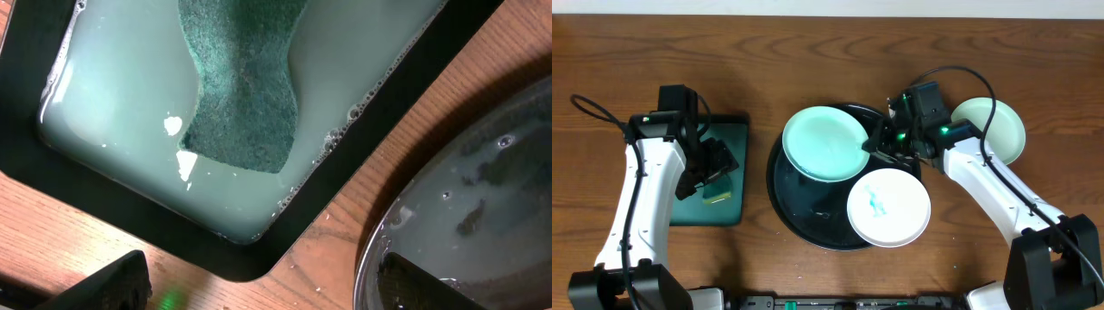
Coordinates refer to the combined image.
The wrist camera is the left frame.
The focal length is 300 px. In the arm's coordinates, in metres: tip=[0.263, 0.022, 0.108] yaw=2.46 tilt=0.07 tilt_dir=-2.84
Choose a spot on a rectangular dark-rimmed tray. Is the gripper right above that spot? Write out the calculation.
Rectangular dark-rimmed tray: pixel (26, 172)
Spot straight below the gripper: (256, 159)
Offset right in the image ≈ -0.145 m
Offset up in the image ≈ -0.009 m
Image right, in the arm's axes = (cos(yaw), sin(yaw)) = (cos(2.46), sin(2.46)) = (-0.777, 0.630)
Image up, in the arm's axes = (-sin(yaw), cos(yaw)) = (-0.630, -0.777)
Move = offset right × image right + offset up × image up = -0.145 × (-0.777, 0.630) + (-0.009) × (-0.630, -0.777) = (0.118, -0.084) m
Goal = tip + move = (0.263, 0.022) + (0.118, -0.084) = (0.381, -0.062) m
Distance to move = √(0.118² + (-0.084)²) = 0.145 m
Lined up (within 0.02 m)? 0.145 ≥ 0.02, so no
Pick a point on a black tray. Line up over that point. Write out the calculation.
Black tray: pixel (344, 165)
Spot straight below the gripper: (256, 159)
Offset right in the image ≈ 0.056 m
Offset up in the image ≈ -0.005 m
Image right, in the arm's axes = (cos(yaw), sin(yaw)) = (cos(2.46), sin(2.46)) = (-0.777, 0.630)
Image up, in the arm's axes = (-sin(yaw), cos(yaw)) = (-0.630, -0.777)
Move = offset right × image right + offset up × image up = 0.056 × (-0.777, 0.630) + (-0.005) × (-0.630, -0.777) = (-0.040, 0.039) m
Goal = tip + move = (0.263, 0.022) + (-0.040, 0.039) = (0.223, 0.061) m
Distance to move = √((-0.040)² + 0.039²) = 0.056 m
Lined up before moving (within 0.02 m)? 0.056 ≥ 0.02, so no
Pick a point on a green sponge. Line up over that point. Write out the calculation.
Green sponge: pixel (243, 91)
Spot straight below the gripper: (256, 159)
Offset right in the image ≈ -0.008 m
Offset up in the image ≈ 0.042 m
Image right, in the arm's axes = (cos(yaw), sin(yaw)) = (cos(2.46), sin(2.46)) = (-0.777, 0.630)
Image up, in the arm's axes = (-sin(yaw), cos(yaw)) = (-0.630, -0.777)
Move = offset right × image right + offset up × image up = -0.008 × (-0.777, 0.630) + 0.042 × (-0.630, -0.777) = (-0.020, -0.038) m
Goal = tip + move = (0.263, 0.022) + (-0.020, -0.038) = (0.243, -0.016) m
Distance to move = √((-0.020)² + (-0.038)²) = 0.043 m
Lined up before moving (within 0.02 m)? 0.043 ≥ 0.02, so no
